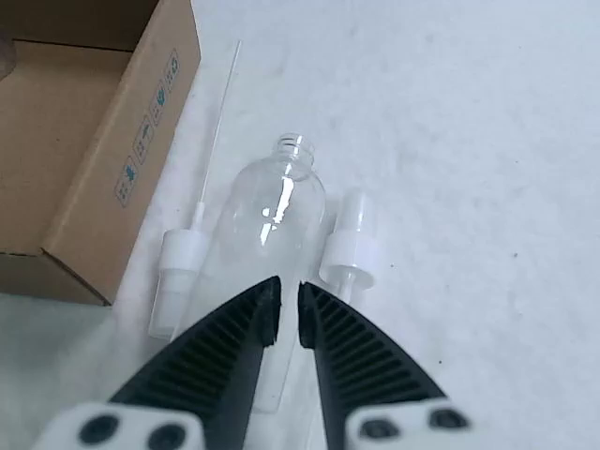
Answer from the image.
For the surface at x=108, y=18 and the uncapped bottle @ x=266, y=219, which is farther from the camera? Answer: The surface at x=108, y=18
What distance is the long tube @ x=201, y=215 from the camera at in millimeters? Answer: Approximately 209 mm
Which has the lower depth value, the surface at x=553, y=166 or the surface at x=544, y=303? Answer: The surface at x=544, y=303
